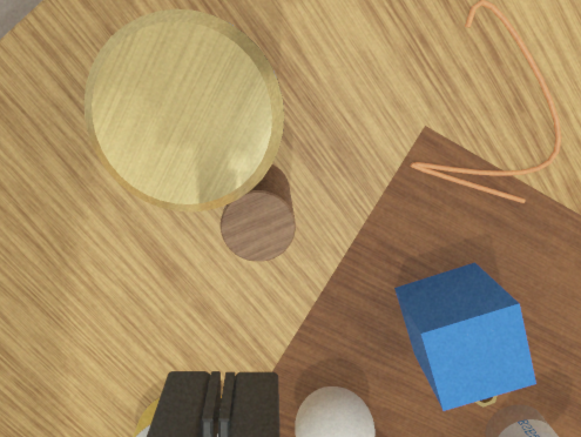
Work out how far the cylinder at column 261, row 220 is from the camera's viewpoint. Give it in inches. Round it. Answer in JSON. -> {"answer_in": 8}
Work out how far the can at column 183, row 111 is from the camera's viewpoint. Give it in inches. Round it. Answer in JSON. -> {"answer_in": 6}
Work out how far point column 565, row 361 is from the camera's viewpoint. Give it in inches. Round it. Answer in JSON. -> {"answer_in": 13}
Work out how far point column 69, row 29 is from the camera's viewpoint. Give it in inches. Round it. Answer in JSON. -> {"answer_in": 10}
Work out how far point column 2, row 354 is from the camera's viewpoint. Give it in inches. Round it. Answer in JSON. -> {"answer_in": 12}
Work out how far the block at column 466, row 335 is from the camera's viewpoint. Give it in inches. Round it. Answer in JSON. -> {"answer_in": 10}
